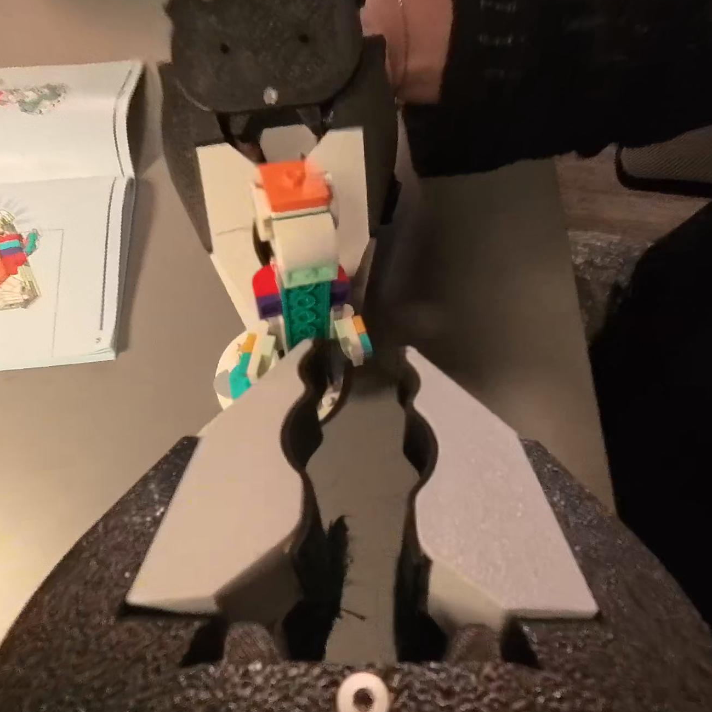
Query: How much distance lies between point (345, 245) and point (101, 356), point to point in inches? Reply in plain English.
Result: I'd say 5.6 inches.
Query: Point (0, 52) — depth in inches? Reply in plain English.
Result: It's roughly 13.8 inches from the lens.
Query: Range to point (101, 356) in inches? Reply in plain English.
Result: Close to 9.1 inches.
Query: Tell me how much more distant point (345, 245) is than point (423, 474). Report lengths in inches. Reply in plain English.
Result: Something like 3.4 inches.
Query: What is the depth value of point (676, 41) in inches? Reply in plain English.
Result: The camera is 9.8 inches from point (676, 41).
